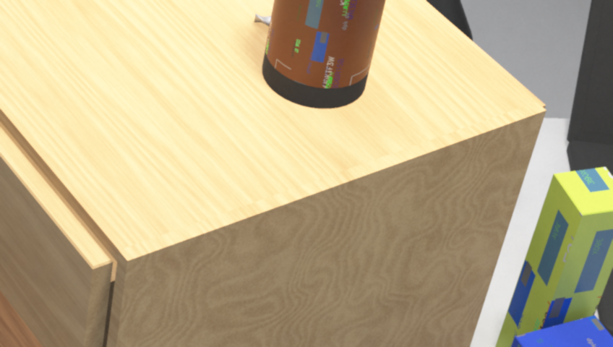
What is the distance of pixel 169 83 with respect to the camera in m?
0.966

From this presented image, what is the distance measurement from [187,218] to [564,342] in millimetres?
422

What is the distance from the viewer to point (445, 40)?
3.421ft

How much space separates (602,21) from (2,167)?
0.726m

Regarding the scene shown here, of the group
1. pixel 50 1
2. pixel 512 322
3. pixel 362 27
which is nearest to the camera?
pixel 362 27

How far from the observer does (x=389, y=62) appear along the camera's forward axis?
1.016 m

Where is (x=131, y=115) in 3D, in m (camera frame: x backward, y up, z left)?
(-0.939, 0.032, 0.096)

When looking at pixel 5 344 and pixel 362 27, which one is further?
pixel 5 344

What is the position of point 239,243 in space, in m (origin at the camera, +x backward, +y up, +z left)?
(-0.900, -0.037, 0.035)

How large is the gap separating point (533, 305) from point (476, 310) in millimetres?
145

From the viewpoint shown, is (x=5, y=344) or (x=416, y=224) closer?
(x=416, y=224)

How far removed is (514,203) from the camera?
41.34 inches

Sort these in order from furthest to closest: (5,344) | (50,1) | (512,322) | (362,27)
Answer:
(512,322) → (5,344) → (50,1) → (362,27)

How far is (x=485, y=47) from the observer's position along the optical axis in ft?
9.786

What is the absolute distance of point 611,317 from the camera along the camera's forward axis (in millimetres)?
1348

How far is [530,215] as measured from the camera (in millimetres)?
1445

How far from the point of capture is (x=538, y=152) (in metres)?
1.513

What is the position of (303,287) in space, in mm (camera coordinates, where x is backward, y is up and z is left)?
(-964, -64, 2)

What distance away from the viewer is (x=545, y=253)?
1.217m

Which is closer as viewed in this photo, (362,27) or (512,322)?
(362,27)

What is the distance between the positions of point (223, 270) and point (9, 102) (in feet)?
0.493

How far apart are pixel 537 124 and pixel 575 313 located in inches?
10.59

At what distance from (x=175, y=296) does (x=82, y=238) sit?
0.195ft
